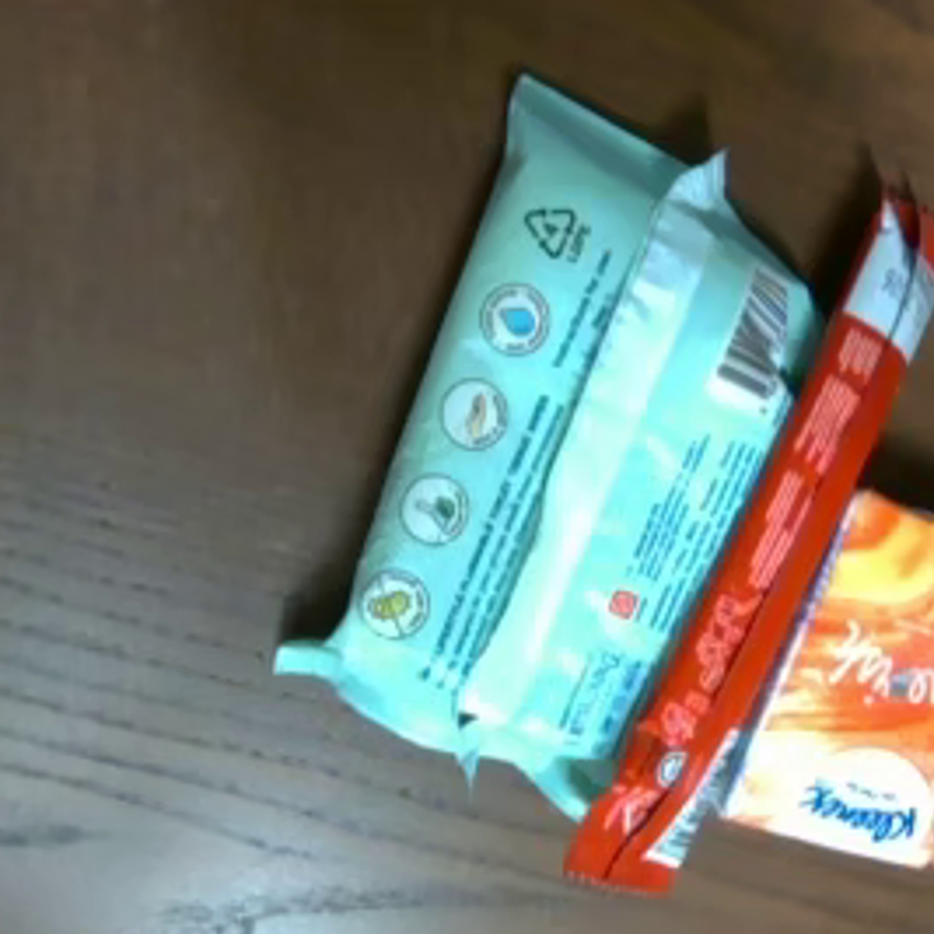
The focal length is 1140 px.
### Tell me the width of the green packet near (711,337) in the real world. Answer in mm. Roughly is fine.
Probably around 37 mm.

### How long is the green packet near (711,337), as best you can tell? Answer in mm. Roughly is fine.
117 mm, roughly.

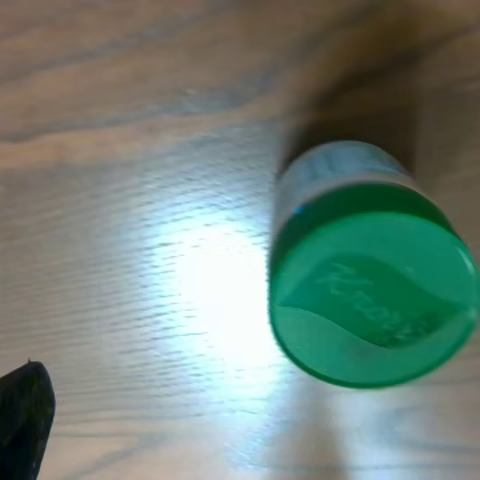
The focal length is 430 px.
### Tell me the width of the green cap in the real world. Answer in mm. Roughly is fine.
Probably around 62 mm.

